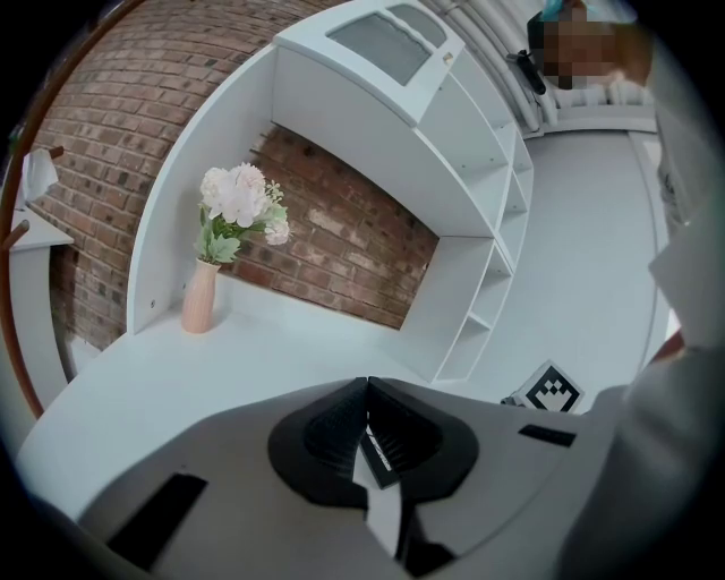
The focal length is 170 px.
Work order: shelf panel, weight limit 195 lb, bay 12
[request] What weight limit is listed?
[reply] 195 lb
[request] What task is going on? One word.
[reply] Unclear
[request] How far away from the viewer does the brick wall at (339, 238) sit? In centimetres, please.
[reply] 57 centimeters.
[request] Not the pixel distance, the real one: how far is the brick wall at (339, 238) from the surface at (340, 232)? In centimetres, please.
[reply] 2 centimeters.
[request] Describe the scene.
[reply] A fisheye view shows a white desk with a hutch of shelves and a glass-fronted cabinet, set against red brick. A pink vase of pale flowers stands on the desk. A closed black gripper is in the foreground, and part of a person with a blurred face is at the upper right.
